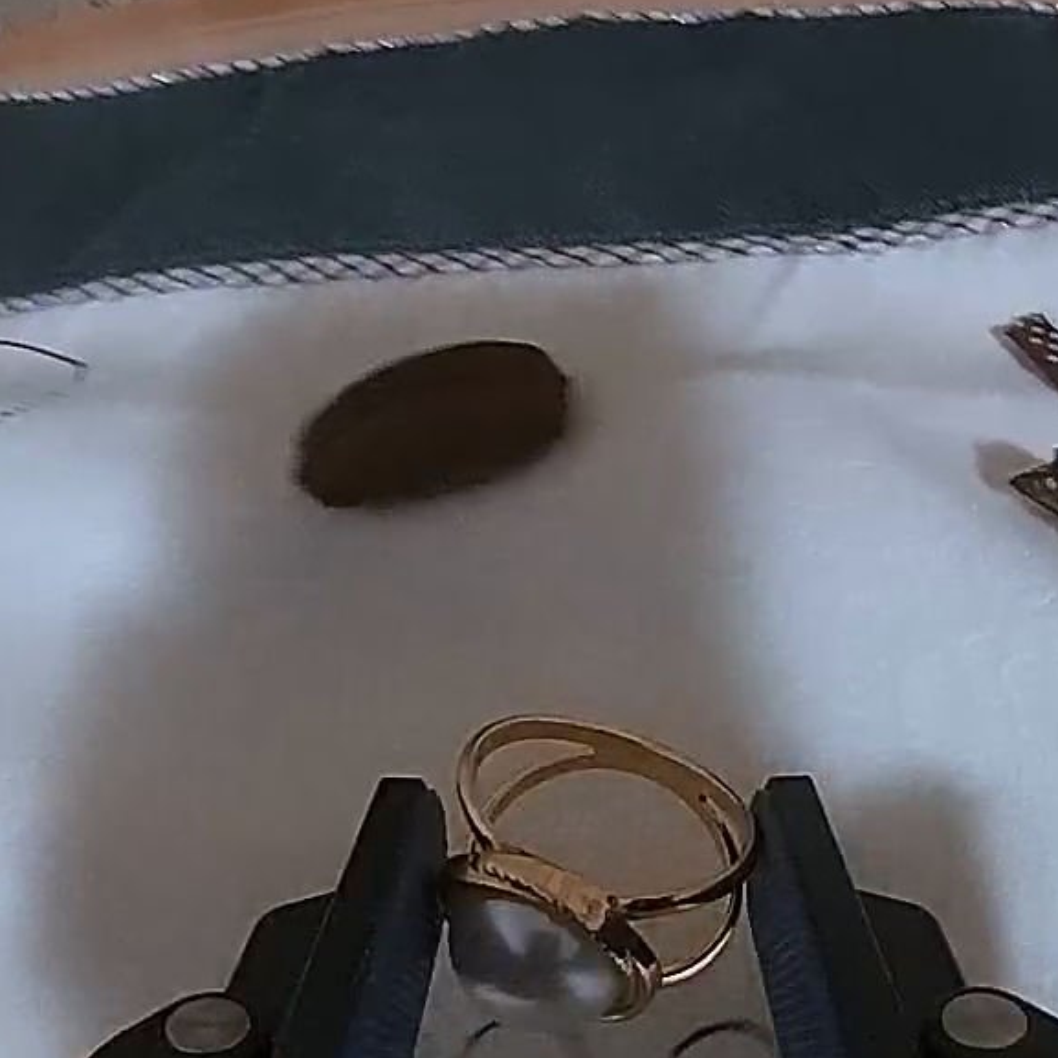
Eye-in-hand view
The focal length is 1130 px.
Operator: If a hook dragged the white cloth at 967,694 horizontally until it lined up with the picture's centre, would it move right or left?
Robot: Left
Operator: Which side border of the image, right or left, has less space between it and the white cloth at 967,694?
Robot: Right
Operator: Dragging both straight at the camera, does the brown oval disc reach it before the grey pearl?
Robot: No
